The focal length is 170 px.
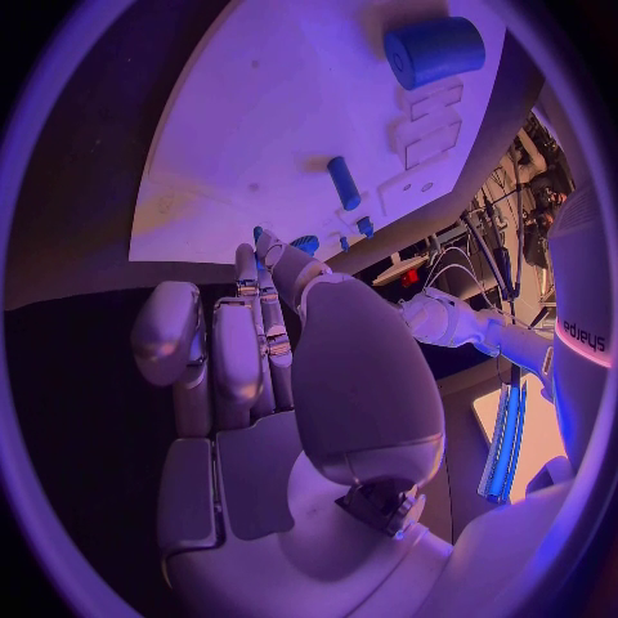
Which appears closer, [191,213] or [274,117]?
[274,117]

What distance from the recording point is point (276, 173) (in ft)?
0.45

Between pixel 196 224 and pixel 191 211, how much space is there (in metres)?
0.02

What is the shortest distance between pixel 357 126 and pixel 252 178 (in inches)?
3.82

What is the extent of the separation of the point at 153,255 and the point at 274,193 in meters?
0.15

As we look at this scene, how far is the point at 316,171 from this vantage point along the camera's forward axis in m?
0.15

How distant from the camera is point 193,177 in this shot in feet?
0.33

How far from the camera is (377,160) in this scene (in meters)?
0.15

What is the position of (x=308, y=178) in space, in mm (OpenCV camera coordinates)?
(4, -105, 157)

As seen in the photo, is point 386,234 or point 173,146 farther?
point 386,234

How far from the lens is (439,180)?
21.4 centimetres

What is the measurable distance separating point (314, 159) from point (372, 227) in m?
0.17

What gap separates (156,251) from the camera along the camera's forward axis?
0.14 m

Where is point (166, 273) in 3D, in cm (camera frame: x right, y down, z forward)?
(-17.8, -3.6, 18.0)

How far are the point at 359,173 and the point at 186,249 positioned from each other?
21.3 cm

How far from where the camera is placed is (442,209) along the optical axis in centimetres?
35.8

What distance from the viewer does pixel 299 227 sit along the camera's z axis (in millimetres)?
238

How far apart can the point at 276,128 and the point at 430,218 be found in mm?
504

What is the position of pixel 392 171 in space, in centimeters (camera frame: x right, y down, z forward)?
(11.1, -13.9, 17.8)

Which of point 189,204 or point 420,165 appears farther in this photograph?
point 420,165

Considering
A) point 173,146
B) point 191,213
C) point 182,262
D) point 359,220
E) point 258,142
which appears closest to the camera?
point 173,146

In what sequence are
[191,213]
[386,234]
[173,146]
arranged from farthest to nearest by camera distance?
[386,234], [191,213], [173,146]

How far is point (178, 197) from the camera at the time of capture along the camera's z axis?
0.11 metres
